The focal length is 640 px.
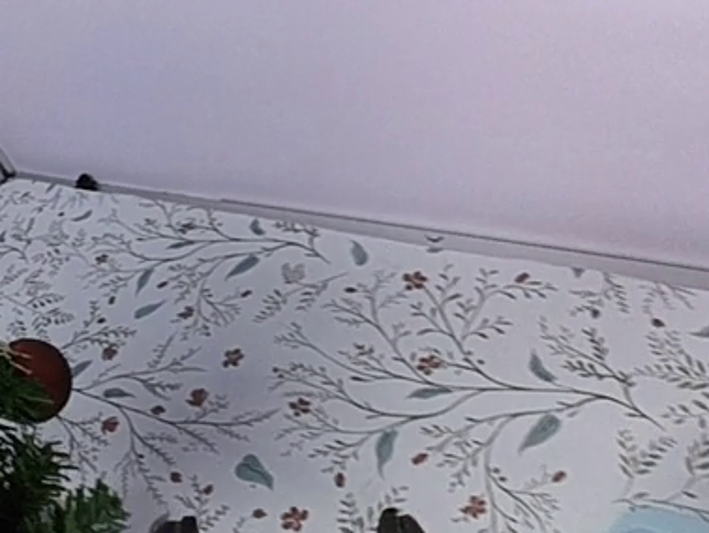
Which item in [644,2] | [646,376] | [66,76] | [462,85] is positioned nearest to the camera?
[644,2]

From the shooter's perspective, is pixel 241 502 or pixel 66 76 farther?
pixel 66 76

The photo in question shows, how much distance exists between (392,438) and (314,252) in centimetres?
18.6

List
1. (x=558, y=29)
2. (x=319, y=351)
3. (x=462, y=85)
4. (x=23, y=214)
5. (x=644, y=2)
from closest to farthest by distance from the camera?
(x=644, y=2) → (x=558, y=29) → (x=462, y=85) → (x=319, y=351) → (x=23, y=214)

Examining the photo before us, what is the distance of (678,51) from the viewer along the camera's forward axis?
317 mm

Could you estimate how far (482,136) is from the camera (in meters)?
0.429

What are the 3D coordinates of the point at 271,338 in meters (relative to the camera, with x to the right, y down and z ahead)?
(-0.062, 0.054, 0.472)

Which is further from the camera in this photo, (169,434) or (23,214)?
(23,214)

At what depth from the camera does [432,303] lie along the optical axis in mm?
456

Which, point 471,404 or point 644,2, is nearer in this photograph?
point 644,2

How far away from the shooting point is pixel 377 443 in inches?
15.35

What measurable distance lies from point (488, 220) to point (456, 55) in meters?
0.144

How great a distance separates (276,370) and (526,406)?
0.577 feet

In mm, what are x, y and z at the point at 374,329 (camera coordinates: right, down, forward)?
(14, 44, 453)

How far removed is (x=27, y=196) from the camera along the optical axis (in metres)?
0.721

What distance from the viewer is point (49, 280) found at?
0.593 m

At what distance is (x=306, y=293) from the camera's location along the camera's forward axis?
1.621 feet

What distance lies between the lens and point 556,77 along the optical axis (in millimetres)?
368

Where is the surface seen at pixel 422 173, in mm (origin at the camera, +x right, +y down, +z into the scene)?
(52, -70, 482)

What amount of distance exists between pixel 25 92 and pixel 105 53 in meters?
0.185

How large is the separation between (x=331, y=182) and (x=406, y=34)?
17.4 cm

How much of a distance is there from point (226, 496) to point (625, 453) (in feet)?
0.806

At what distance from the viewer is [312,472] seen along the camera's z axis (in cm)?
38.8
